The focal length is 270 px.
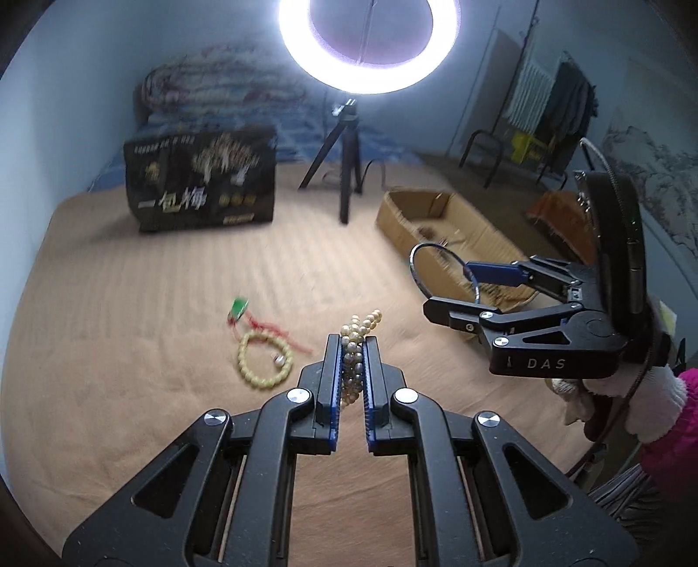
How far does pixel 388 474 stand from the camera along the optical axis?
0.19 meters

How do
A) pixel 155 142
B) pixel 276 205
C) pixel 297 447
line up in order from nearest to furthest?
pixel 297 447, pixel 155 142, pixel 276 205

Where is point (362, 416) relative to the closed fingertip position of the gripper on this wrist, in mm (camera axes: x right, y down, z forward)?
(12, 98, 98)

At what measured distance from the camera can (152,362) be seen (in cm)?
20.9

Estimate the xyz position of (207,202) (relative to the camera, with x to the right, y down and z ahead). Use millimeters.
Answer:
(-206, -105, 340)

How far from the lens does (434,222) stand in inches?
19.37

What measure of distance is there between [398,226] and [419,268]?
69mm

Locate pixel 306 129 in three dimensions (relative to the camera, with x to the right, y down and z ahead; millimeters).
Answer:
(-152, -503, 822)

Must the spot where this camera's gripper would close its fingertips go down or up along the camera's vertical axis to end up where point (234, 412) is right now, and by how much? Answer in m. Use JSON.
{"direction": "down", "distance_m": 0.089}

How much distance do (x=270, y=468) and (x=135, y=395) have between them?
0.24 metres

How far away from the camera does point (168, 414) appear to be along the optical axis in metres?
0.18

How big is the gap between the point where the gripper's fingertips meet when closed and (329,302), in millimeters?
188

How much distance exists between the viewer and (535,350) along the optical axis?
10.2cm

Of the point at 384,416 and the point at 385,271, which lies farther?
the point at 385,271

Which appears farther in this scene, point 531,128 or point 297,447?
point 531,128

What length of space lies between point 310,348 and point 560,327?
0.743 ft

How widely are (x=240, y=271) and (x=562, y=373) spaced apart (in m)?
0.34

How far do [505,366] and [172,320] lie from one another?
0.31 m

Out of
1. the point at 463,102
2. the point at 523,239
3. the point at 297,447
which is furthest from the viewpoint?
the point at 463,102

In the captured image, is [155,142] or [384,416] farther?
[155,142]

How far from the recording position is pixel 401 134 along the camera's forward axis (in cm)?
178.6

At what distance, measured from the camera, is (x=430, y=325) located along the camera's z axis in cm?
32.3

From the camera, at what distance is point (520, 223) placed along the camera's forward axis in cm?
144.9

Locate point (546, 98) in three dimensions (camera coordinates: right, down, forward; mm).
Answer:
(1576, -1415, 1353)

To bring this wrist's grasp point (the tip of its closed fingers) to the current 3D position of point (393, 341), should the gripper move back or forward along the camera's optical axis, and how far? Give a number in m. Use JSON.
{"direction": "forward", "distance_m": 0.165}

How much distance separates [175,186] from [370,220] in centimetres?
32.6

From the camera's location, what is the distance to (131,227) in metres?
0.33
